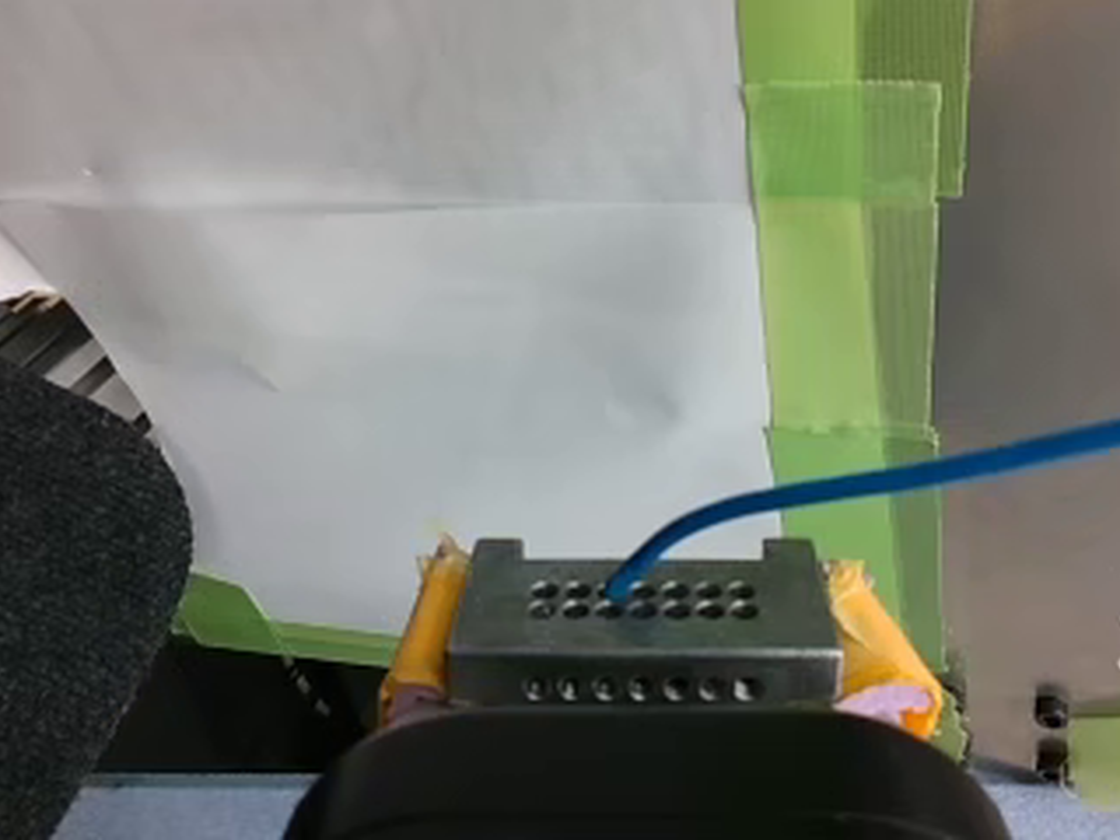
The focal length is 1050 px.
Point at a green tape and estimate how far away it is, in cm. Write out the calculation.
Location: (845, 134)
Opposite edges: (750, 143), (936, 143)
Span in pixels = 936 - 750 = 186 px
Real span ~ 3.8 cm
Depth = focal length * real span / span in pixels = 1050 * 3.8 / 186 = 21.5 cm
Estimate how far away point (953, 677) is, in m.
0.334
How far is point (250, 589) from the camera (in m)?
0.444
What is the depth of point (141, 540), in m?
0.388
